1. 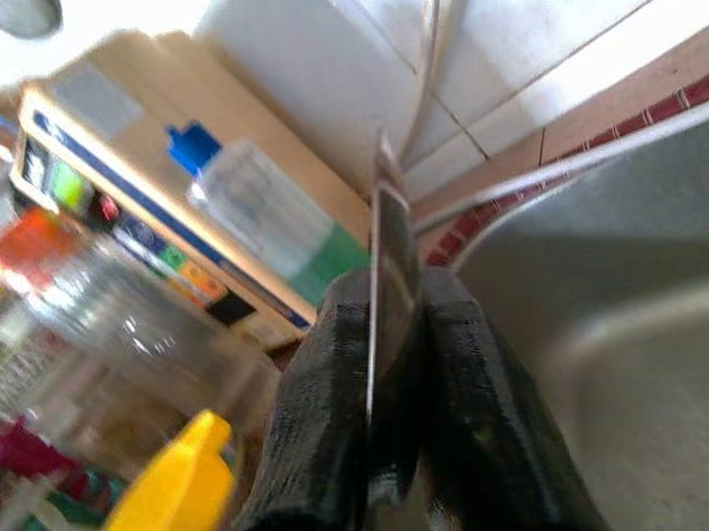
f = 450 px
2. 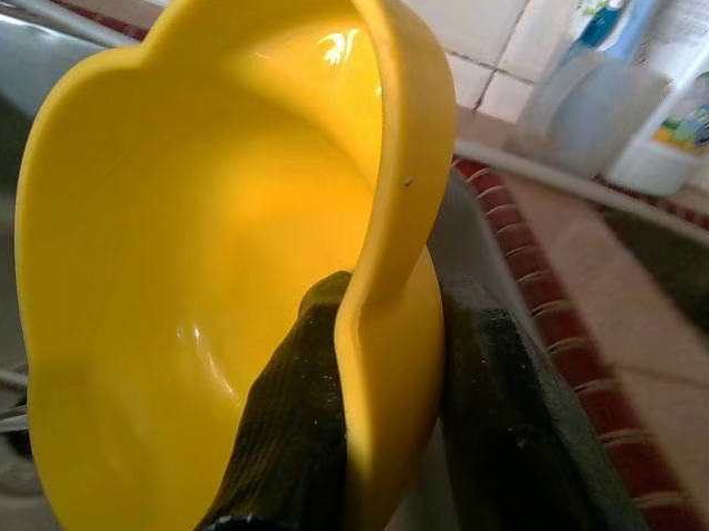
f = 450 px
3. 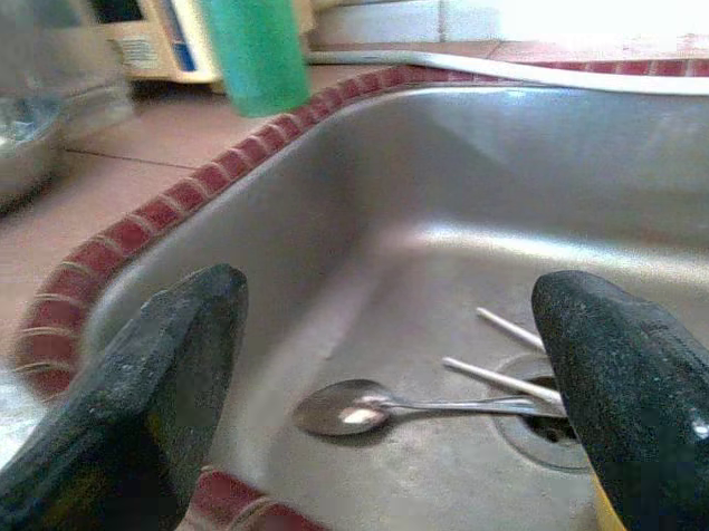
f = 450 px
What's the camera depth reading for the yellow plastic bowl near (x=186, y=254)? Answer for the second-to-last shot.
I'd estimate 14.3 cm.
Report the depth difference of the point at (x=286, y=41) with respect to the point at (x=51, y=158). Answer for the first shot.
Roughly 6.7 cm farther from the camera.
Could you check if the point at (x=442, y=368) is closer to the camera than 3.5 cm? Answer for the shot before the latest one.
No.
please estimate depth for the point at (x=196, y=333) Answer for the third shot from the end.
Close to 38.5 cm.
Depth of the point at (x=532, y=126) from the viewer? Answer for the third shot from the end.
36.2 cm, roughly.
